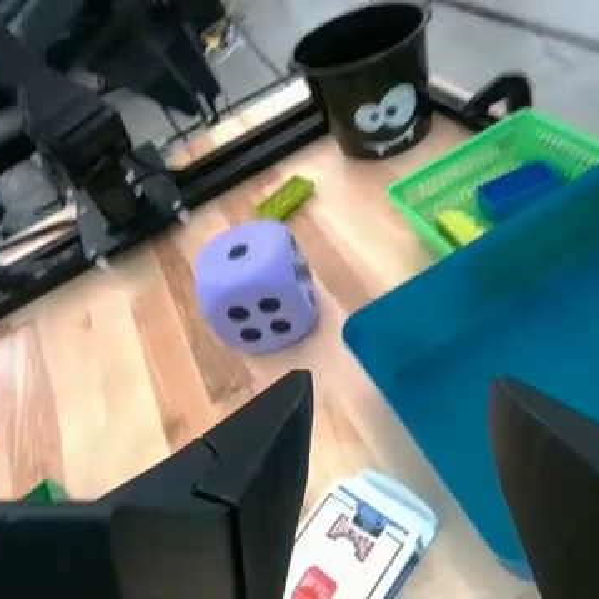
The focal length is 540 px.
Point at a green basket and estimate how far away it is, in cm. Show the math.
Position in the image: (528, 135)
Edge pixels: (410, 225), (570, 128)
Span in the image = sqrt((570 - 410)**2 + (225 - 128)**2) = 187 px
Physical span ~ 15.7 cm
Distance from the camera = focal length * physical span / span in the image = 540 * 15.7 / 187 = 45.3 cm
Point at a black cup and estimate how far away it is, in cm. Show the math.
Position in the image: (370, 82)
Edge pixels: (308, 81), (427, 79)
Span in the image = sqrt((427 - 308)**2 + (81 - 79)**2) = 119 px
Physical span ~ 12.0 cm
Distance from the camera = focal length * physical span / span in the image = 540 * 12.0 / 119 = 54.5 cm
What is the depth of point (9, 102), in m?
0.920
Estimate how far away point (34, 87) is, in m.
0.514
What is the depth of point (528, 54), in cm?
239.1
